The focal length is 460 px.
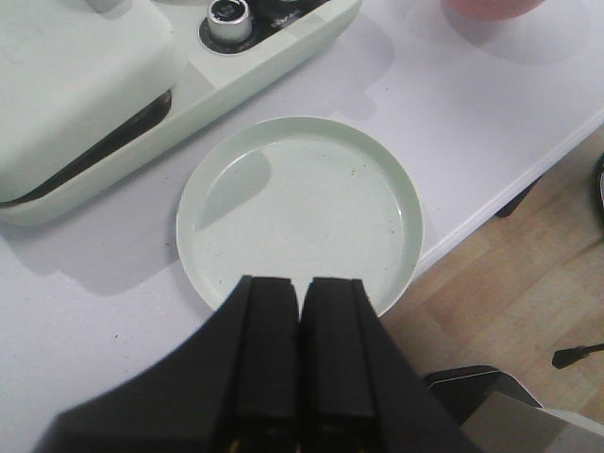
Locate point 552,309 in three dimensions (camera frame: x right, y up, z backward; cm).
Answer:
(60.5, -25.1, -113.1)

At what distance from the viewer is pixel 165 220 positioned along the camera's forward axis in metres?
0.367

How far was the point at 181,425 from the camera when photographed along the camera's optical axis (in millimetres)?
64

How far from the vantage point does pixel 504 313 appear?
44.23 inches

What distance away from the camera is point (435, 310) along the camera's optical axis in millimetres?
1124

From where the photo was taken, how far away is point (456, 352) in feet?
3.547

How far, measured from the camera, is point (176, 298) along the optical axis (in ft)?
1.114

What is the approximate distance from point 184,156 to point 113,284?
118mm

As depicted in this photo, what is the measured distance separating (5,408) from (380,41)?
429mm

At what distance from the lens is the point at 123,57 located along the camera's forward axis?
29.1cm

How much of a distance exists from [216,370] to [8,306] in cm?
33.1

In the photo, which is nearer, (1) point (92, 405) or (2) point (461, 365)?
(1) point (92, 405)

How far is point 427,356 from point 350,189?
828 mm

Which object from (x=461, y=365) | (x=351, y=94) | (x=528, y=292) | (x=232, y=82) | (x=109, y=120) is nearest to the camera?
(x=109, y=120)

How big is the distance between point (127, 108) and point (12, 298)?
166 millimetres

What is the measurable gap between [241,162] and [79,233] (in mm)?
137

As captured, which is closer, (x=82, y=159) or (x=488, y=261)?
(x=82, y=159)

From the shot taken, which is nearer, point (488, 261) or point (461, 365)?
point (461, 365)

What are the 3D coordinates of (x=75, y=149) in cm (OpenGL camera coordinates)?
(-14.7, 3.6, -30.0)

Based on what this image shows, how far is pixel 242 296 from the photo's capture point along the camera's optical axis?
10.3 centimetres

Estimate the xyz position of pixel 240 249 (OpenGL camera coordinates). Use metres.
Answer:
(-0.048, -0.033, -0.352)

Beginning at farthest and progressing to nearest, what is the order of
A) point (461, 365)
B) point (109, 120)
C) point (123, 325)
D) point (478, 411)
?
point (461, 365) > point (478, 411) > point (123, 325) > point (109, 120)

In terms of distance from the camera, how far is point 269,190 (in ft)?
1.229
